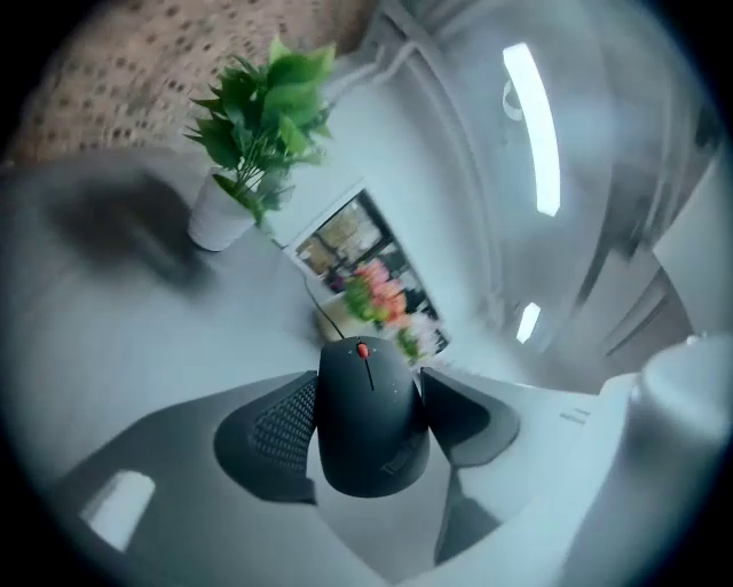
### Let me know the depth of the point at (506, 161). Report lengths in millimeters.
about 1492 millimeters

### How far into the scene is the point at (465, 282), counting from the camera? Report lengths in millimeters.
about 3713 millimeters

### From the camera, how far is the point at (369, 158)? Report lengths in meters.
about 1.750 meters

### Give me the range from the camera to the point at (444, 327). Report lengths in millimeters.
about 4550 millimeters

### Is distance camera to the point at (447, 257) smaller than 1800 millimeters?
no

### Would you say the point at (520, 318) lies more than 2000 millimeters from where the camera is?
yes

